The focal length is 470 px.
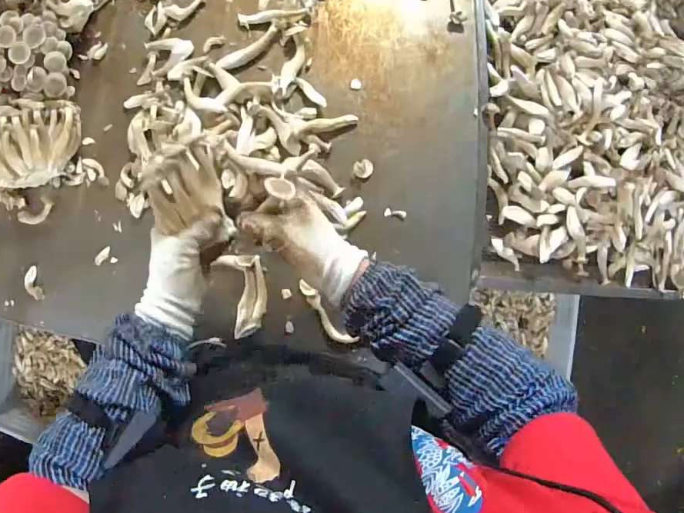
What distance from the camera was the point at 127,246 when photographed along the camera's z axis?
66.6 cm

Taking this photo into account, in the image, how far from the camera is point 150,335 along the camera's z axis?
1.401ft

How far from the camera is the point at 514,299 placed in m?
1.364

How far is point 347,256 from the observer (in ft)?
1.467

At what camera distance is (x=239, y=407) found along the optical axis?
410 millimetres

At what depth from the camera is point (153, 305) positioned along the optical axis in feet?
1.451

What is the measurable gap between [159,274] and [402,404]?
0.880 feet

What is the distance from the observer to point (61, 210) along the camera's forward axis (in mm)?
652

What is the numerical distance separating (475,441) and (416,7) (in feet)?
2.142

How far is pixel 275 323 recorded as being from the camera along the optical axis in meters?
0.693

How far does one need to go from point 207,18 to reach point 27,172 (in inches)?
14.95

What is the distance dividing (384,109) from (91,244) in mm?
502

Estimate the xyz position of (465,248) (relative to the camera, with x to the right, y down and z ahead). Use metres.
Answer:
(0.187, -0.010, 0.697)

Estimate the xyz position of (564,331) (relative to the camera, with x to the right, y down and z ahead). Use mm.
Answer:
(704, 245, 1348)

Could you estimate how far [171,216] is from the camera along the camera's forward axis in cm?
44.8

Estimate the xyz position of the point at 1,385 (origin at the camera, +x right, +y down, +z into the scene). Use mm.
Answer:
(-1120, 478, 1250)

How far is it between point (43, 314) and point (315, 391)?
510 millimetres

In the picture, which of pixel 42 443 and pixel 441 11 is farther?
pixel 441 11

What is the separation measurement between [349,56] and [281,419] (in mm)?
554
